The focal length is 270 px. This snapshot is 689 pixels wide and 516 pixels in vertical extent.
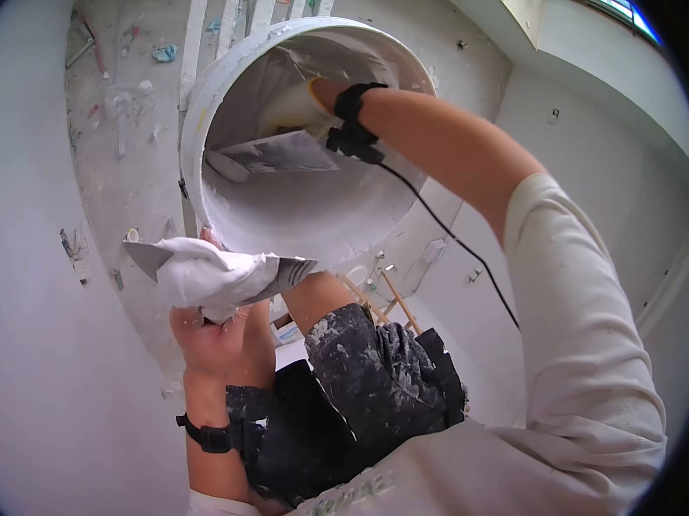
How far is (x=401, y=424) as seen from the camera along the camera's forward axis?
10.02 inches

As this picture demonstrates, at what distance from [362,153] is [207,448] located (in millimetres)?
396

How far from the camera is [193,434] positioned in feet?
0.722

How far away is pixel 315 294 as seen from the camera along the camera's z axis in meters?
0.368

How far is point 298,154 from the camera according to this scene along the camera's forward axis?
32.6 cm

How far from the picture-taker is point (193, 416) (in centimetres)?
22.8

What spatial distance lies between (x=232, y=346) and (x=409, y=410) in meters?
0.205

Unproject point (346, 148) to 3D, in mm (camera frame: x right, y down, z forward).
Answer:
(5, -131, 299)

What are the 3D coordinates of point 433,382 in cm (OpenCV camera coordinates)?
(11.0, 14.9, 28.2)

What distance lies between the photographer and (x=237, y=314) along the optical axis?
234mm

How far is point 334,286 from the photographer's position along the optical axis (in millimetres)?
374

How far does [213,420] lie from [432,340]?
0.276 m

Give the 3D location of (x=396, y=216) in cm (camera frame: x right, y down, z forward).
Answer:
(7.6, -5.9, 37.5)

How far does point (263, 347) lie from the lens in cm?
48.7

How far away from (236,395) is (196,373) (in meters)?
0.154

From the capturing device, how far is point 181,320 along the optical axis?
198 mm
